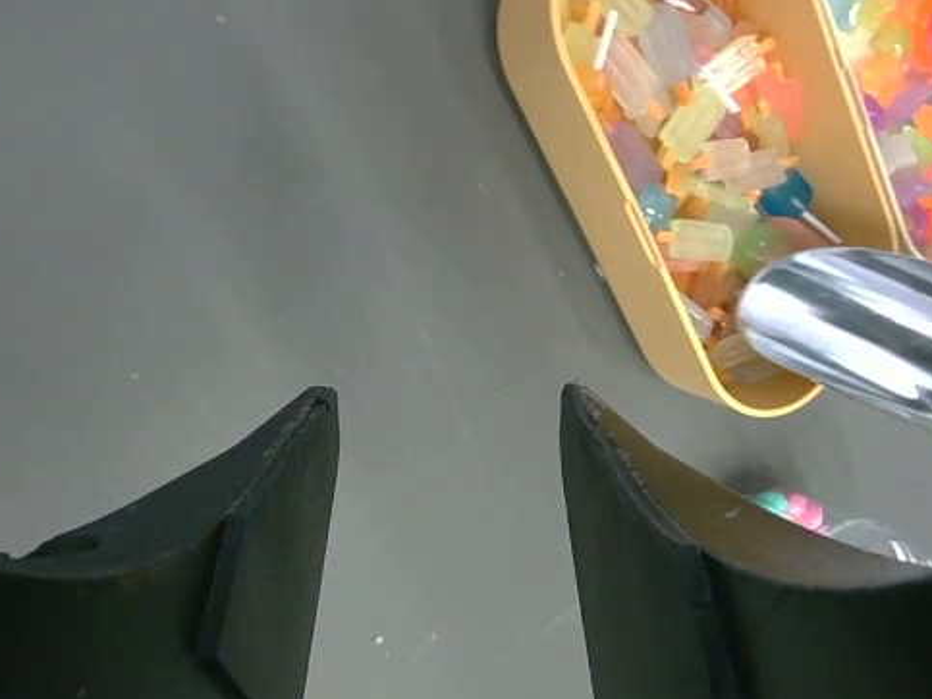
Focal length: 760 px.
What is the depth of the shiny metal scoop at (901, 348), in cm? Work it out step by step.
True span: about 5.2 cm
Endpoints: (884, 408), (926, 264)
Span in the image = sqrt((926 - 884)^2 + (408 - 264)^2) = 150 px
Depth = focal length * true span / span in the image = 760 * 5.2 / 150 = 26.3 cm
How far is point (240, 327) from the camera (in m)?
0.233
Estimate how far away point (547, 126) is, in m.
0.246
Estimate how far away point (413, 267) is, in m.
0.254
